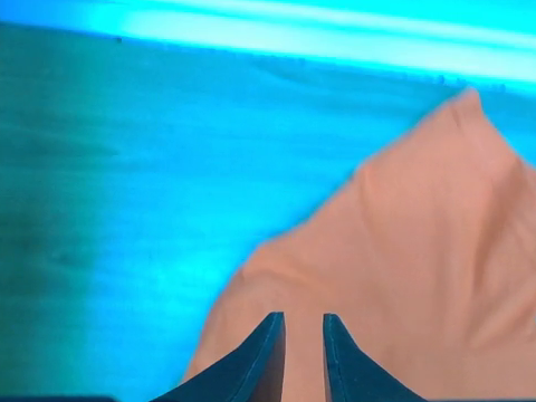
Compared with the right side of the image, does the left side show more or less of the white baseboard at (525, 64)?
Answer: less
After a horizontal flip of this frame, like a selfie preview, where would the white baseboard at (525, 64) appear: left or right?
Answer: left
